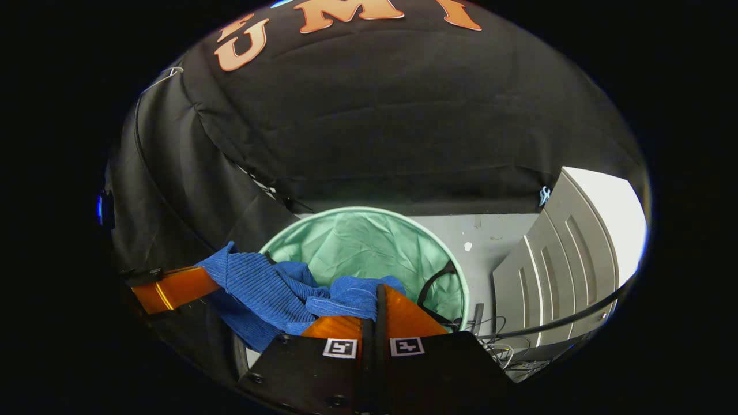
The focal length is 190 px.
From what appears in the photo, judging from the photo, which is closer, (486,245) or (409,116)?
(409,116)

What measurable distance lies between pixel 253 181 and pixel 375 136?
681 millimetres

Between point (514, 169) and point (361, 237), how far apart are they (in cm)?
84.6

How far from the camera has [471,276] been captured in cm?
71.3

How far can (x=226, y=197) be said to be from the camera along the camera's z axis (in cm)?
70.9

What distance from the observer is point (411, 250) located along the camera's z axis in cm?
37.9

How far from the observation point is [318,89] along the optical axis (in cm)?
51.0

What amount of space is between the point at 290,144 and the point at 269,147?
0.393ft

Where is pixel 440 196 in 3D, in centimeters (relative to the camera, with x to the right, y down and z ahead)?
(37.1, -9.0, 91.9)

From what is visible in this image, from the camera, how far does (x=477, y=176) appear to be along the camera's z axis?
77.8 cm

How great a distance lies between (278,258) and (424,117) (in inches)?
27.42

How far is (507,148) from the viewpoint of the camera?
617 millimetres

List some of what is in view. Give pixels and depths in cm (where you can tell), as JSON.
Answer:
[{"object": "grey floor", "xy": [495, 236], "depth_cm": 81.4}, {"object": "round mint-green laundry hamper", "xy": [369, 241], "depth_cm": 42.8}, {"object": "grey cabinet", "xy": [548, 271]}]

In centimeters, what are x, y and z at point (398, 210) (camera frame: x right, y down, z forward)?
(16.2, -1.2, 103.7)

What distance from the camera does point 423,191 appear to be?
89.8cm

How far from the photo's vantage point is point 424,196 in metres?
0.929

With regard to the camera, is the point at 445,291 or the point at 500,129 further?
the point at 500,129

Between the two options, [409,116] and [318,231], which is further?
[409,116]
